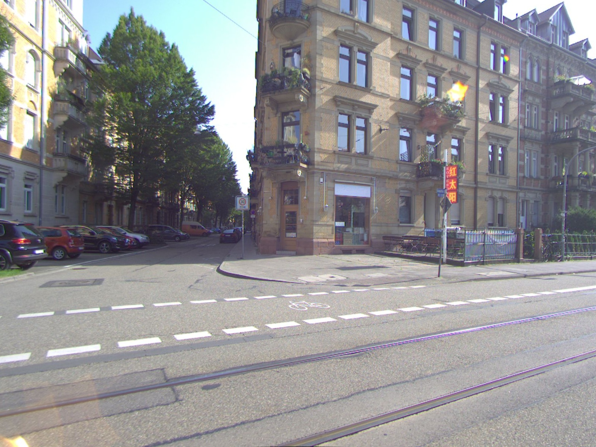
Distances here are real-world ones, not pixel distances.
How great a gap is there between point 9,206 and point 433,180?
85.2 ft

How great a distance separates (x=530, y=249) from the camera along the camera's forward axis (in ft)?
60.8

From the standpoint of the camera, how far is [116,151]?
2716 centimetres

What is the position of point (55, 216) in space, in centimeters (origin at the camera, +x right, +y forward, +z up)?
(-1771, 2699, 51)

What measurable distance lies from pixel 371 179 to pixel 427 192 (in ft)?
18.9

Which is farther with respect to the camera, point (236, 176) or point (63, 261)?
point (236, 176)

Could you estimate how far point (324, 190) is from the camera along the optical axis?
19.2m

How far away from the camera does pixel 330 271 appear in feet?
41.2

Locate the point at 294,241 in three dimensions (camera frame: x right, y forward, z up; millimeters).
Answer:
(-150, 19093, -912)

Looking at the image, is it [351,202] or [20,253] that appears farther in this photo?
[351,202]

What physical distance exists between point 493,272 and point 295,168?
981 centimetres

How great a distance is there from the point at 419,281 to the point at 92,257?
14.8m

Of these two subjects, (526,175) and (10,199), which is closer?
(10,199)

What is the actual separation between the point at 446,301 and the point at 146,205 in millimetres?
49788

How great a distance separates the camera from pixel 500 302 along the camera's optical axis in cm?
765

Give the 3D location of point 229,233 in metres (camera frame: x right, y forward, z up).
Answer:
(-7.01, 37.74, -1.01)

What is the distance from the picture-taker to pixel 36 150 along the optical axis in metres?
24.7

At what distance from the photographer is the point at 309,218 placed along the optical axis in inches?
744

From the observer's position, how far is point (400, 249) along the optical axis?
20654 mm

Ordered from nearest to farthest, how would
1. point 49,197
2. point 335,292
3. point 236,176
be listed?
point 335,292, point 49,197, point 236,176

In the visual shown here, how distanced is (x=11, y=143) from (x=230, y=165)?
4335 centimetres

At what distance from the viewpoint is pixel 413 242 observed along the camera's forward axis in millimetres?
22548

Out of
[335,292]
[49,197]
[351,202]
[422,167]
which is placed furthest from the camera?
[49,197]
